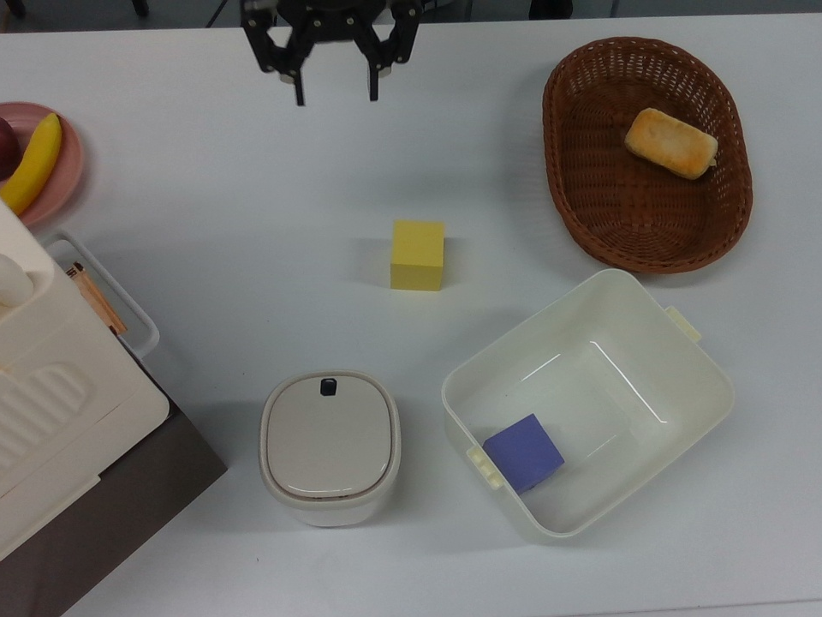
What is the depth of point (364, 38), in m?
0.600
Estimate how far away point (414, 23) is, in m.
0.601
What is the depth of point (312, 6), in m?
0.546
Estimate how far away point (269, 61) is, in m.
0.614
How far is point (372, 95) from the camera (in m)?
0.667
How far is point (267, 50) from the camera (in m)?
0.605
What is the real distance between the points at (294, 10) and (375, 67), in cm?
8.7
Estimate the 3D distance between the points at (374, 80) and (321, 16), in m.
0.086
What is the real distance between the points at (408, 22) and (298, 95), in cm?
11.8
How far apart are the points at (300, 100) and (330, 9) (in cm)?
12.5
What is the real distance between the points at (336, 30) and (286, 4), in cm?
4.5
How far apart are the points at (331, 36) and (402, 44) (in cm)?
5.8
